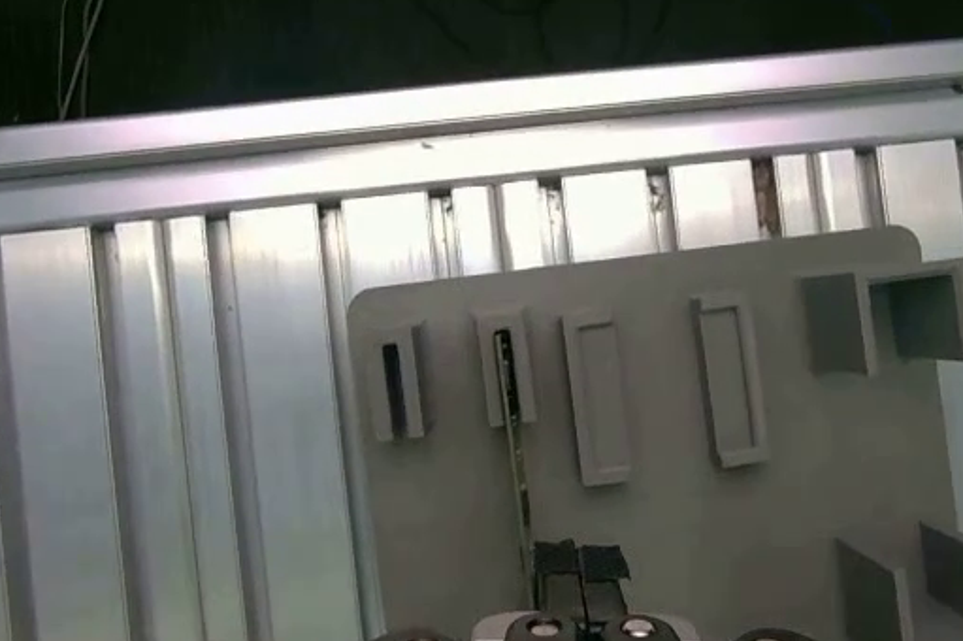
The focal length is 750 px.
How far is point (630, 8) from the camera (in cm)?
111.8
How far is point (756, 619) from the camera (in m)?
0.262
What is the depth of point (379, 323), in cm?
26.0
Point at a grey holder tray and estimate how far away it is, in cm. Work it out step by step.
Position in the image: (732, 417)
Opposite edges: (373, 515), (944, 447)
Size in pixels = √((944 − 373)² + (515 − 447)²) = 575 px
Actual size ≈ 20.6 cm
Depth = focal length × actual size / size in pixels = 750 × 20.6 / 575 = 26.9 cm
